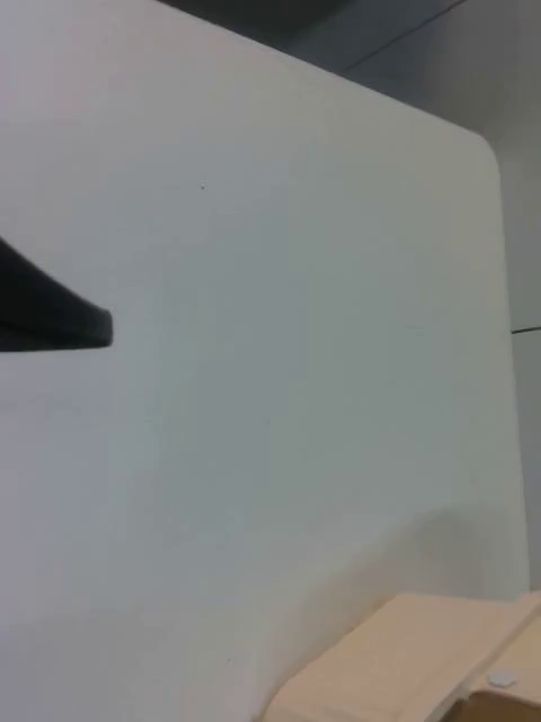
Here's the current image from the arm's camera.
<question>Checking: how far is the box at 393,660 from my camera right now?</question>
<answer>around 0.488 m</answer>
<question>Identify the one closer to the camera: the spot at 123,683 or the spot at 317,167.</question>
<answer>the spot at 123,683</answer>
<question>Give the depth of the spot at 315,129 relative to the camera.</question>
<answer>around 0.583 m</answer>
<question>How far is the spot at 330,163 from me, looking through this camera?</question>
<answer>around 0.593 m</answer>
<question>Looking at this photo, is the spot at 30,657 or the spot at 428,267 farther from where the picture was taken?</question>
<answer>the spot at 428,267</answer>
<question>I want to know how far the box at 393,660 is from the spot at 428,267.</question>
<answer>around 0.362 m</answer>
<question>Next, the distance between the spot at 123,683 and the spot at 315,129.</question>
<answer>around 0.441 m</answer>
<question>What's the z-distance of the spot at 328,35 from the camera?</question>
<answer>around 0.963 m</answer>
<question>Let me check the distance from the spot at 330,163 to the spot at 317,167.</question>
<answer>around 0.019 m</answer>
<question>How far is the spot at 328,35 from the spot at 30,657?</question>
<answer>around 0.873 m</answer>
